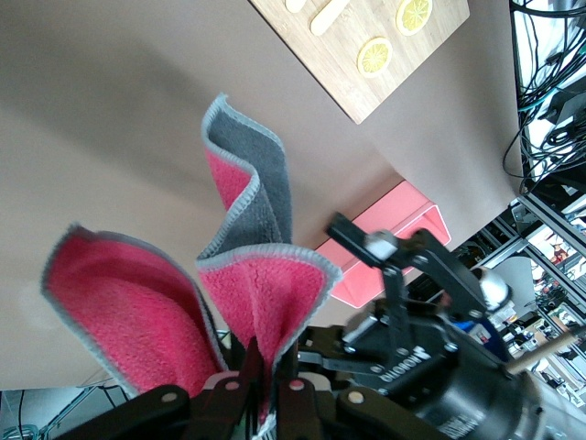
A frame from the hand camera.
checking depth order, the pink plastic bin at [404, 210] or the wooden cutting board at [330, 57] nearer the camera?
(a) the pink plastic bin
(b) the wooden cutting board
(b) the wooden cutting board
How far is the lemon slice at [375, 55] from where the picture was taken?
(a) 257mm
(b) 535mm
(b) 535mm
